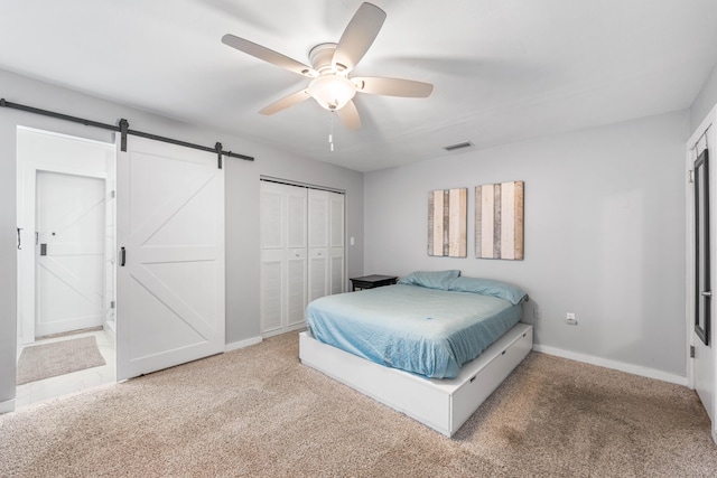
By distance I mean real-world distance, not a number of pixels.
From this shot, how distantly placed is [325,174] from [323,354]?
269 cm

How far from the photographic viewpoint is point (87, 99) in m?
2.55

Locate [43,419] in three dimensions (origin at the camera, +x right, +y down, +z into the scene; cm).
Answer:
(-219, 125, 215)

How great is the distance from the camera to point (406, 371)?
2240 mm

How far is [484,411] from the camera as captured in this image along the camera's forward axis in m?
2.24

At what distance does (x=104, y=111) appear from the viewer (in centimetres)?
264

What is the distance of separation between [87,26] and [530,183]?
3.95 meters

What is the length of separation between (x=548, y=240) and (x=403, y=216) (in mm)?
1946

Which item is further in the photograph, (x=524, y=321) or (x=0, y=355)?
(x=524, y=321)

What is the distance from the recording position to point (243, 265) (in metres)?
3.65

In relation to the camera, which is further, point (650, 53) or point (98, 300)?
point (98, 300)

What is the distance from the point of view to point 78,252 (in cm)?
424

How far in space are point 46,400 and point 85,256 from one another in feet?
8.30

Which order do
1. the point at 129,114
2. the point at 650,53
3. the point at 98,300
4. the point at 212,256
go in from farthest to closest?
the point at 98,300
the point at 212,256
the point at 129,114
the point at 650,53

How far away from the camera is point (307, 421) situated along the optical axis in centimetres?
213

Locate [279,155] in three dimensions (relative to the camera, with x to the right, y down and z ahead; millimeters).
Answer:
(-1018, -1083, 3986)

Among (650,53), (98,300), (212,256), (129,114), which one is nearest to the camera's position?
(650,53)

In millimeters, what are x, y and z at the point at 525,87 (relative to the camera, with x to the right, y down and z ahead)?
(1280, -1156, 2363)

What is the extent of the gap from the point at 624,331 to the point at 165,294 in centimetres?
444

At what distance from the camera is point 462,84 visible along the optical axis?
91.5 inches

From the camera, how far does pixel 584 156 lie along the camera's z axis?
318cm

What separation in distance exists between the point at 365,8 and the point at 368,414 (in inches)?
94.6
